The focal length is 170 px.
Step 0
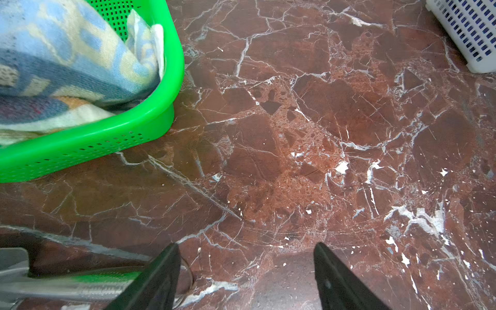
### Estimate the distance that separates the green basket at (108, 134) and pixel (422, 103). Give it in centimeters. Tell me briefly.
Taking depth into account, the green basket at (108, 134) and pixel (422, 103) are 43.8 cm apart.

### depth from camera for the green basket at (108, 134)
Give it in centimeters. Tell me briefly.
Along the camera's viewing axis, the green basket at (108, 134) is 13.1 cm out.

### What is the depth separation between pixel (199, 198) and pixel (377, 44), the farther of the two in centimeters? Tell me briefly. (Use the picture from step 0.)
Pixel (377, 44) is more remote from the camera than pixel (199, 198) by 11.6 cm.

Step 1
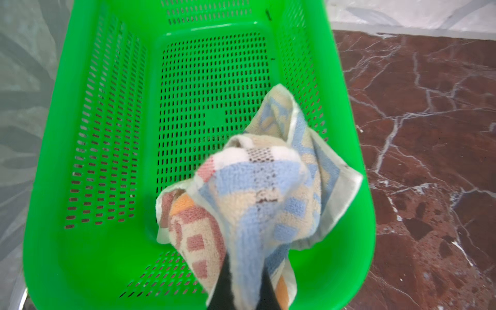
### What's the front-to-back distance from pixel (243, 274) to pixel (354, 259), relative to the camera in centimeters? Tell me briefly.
The depth of pixel (354, 259) exceeds that of pixel (243, 274) by 5.7 cm.

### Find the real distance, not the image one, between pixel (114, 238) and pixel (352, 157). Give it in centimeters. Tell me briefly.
A string stretched from pixel (114, 238) to pixel (352, 157) would measure 24.0 cm.

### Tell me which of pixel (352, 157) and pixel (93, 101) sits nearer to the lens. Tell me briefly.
Comparing how far pixel (352, 157) and pixel (93, 101) are from the camera, the nearer is pixel (352, 157).

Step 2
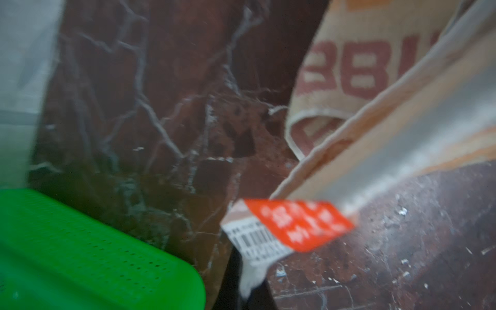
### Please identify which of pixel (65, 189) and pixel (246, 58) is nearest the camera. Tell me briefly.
Of pixel (246, 58) and pixel (65, 189), the one nearer the lens is pixel (246, 58).

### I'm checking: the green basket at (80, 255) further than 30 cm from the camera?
Nope.

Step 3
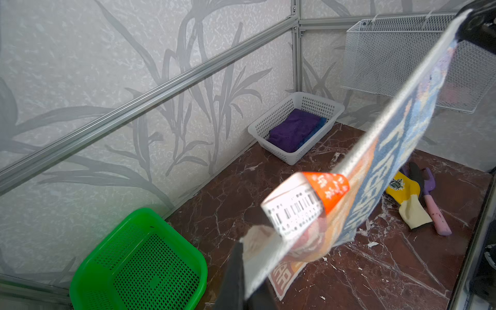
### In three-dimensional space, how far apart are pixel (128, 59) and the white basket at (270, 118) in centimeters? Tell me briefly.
Straight-line distance, pixel (128, 59) to the white basket at (270, 118): 56.2 cm.

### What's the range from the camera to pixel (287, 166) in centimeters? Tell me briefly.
Pixel (287, 166) has a depth from the camera of 71.3 cm.

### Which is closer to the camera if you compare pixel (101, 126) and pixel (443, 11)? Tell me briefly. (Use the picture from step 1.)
Comparing pixel (101, 126) and pixel (443, 11), the smaller distance from the camera belongs to pixel (101, 126).

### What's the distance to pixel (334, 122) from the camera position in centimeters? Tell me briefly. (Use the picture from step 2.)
Seen from the camera, pixel (334, 122) lies at a depth of 15.4 cm.

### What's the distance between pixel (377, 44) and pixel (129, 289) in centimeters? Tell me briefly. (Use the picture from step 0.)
Measured in 3D, the distance from pixel (377, 44) to pixel (129, 289) is 46.2 cm.

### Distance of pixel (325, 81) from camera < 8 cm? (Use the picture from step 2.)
Nope.

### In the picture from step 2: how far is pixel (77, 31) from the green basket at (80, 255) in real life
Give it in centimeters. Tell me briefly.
Between the green basket at (80, 255) and pixel (77, 31), the distance is 23.3 cm.

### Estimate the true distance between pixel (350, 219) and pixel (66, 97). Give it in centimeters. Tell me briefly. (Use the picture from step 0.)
Pixel (350, 219) and pixel (66, 97) sit about 30.6 cm from each other.

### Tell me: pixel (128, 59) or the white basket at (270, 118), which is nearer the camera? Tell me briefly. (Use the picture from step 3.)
Of pixel (128, 59) and the white basket at (270, 118), the camera is closer to pixel (128, 59).

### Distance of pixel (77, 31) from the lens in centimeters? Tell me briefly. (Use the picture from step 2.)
Looking through the camera, pixel (77, 31) is about 20.7 cm away.

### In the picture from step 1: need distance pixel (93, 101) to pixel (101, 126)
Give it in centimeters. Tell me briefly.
The distance of pixel (93, 101) from pixel (101, 126) is about 2.6 cm.

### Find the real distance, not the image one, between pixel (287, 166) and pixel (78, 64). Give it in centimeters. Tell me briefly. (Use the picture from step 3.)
Going straight from pixel (287, 166) to pixel (78, 64) covers 67.5 cm.

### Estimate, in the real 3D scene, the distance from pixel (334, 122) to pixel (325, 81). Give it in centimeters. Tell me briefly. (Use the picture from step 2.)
From pixel (334, 122) to pixel (325, 81) it is 3.5 cm.

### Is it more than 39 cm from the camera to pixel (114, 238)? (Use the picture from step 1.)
Nope.

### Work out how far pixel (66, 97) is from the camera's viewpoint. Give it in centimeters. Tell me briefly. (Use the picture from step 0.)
From the lens, pixel (66, 97) is about 13.0 cm away.

